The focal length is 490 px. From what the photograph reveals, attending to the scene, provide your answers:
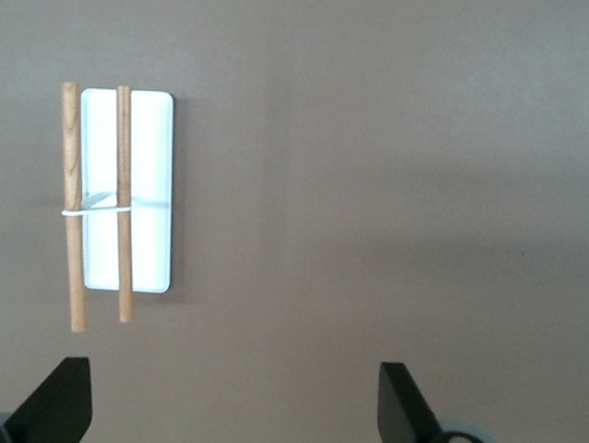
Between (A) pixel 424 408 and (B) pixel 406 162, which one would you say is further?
(B) pixel 406 162

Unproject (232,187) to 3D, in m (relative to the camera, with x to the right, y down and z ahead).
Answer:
(-0.074, -0.041, 0.575)

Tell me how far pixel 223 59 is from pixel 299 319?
1.061 ft

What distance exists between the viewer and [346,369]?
625 millimetres

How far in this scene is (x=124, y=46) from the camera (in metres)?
0.540

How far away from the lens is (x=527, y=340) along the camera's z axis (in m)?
0.621

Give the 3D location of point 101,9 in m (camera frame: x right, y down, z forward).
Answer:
(-0.218, -0.240, 0.531)

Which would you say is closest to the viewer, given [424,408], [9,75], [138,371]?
[424,408]

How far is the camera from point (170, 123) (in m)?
0.553

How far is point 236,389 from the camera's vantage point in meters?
0.628

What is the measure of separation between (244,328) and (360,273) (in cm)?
15.9

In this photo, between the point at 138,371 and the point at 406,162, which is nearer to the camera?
the point at 406,162

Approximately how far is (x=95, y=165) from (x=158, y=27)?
176mm

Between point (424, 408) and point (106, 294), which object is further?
point (106, 294)

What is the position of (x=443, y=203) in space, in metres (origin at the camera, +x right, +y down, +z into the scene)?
(0.174, -0.021, 0.585)

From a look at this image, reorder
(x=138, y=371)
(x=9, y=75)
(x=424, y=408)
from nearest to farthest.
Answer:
(x=424, y=408) → (x=9, y=75) → (x=138, y=371)

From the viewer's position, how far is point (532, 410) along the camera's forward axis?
0.640m

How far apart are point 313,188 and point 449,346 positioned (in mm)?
261

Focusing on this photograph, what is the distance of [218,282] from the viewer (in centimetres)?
59.8

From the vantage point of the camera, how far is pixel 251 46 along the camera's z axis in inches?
21.41

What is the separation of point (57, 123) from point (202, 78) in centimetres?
18.0

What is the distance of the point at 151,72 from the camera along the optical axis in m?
0.547

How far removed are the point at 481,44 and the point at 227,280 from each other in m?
0.400
